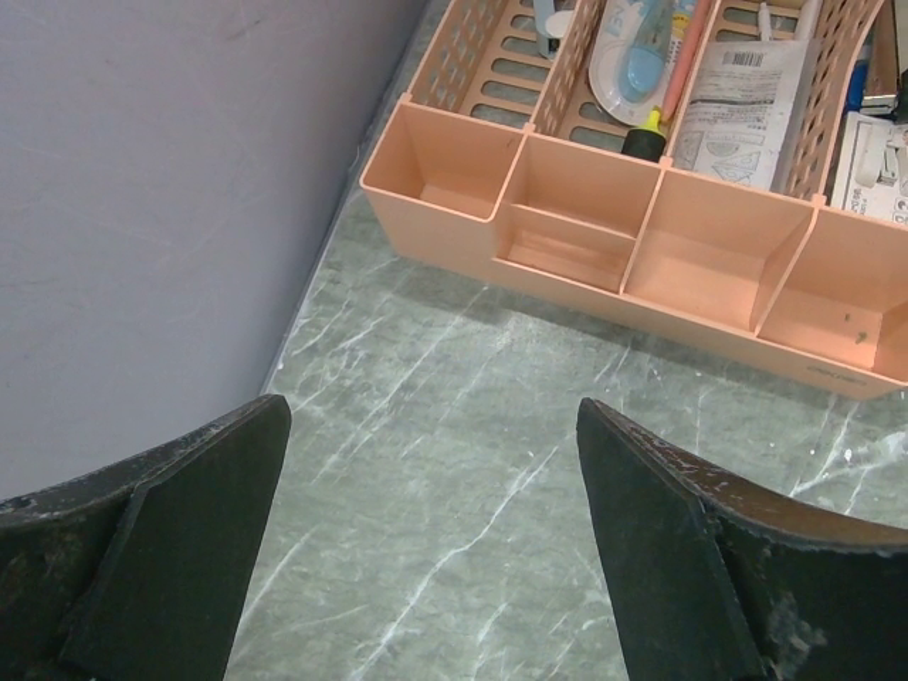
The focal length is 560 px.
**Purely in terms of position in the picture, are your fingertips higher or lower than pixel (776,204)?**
lower

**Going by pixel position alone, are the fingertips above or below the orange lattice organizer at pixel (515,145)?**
below

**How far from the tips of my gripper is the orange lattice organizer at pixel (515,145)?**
9.1 inches

